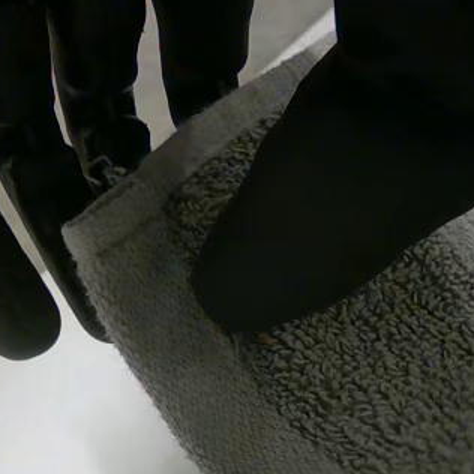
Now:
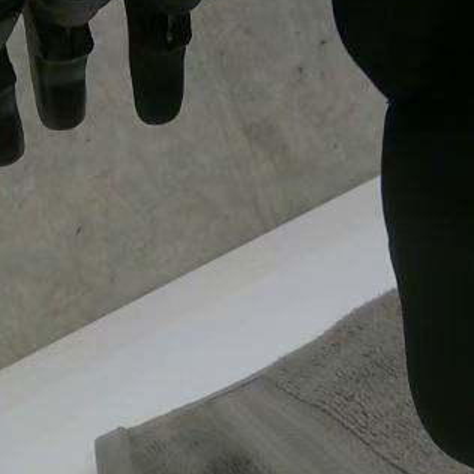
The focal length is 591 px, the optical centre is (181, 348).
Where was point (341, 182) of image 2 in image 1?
[308, 10]
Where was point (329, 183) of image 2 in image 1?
[295, 15]
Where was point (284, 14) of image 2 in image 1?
out of view
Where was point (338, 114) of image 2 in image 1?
out of view
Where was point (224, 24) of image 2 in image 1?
out of view
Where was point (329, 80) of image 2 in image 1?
out of view
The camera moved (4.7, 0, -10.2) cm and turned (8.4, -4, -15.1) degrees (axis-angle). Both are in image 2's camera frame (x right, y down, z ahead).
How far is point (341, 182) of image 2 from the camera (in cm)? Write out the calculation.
Same point in image 1: (308, 10)
Lens distortion: small
Corrected for the turn = (308, 10) rotated by (-8.4, 4, 15.1) degrees = (412, 157)
Shift in x = 412 - 341 = 71 px
Pixels from centre = 412 - 181 = 231 px
Depth = (focal length * move right - pixels from centre * move ahead) / shift = (591 * 4.7 - 231 * (-10.2)) / 71 = (2777.7 - (-2356.2)) / 71 = 5133.9 / 71 = 72.3 cm
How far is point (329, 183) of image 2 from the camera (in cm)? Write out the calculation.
Same point in image 1: (295, 15)
Lens distortion: small
Corrected for the turn = (295, 15) rotated by (-8.4, 4, 15.1) degrees = (398, 158)
Shift in x = 398 - 329 = 69 px
Pixels from centre = 398 - 181 = 217 px
Depth = (focal length * move right - pixels from centre * move ahead) / shift = (591 * 4.7 - 217 * (-10.2)) / 69 = (2777.7 - (-2213.4)) / 69 = 4991.1 / 69 = 72.3 cm
